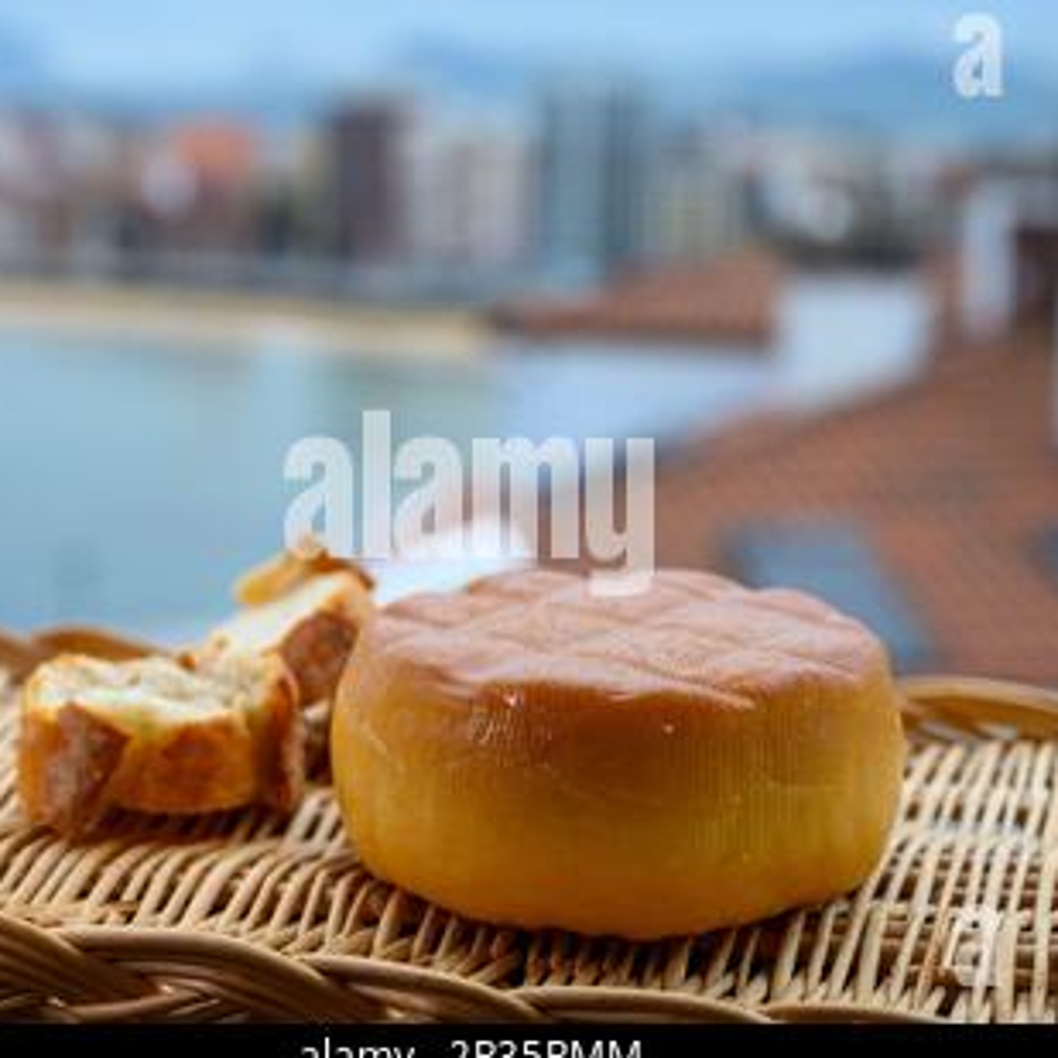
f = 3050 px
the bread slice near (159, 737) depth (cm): 70.0
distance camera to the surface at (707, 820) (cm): 64.0
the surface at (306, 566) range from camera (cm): 78.6
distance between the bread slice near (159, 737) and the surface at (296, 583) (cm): 9.6
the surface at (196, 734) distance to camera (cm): 70.5
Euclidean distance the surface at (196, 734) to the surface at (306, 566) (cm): 9.1
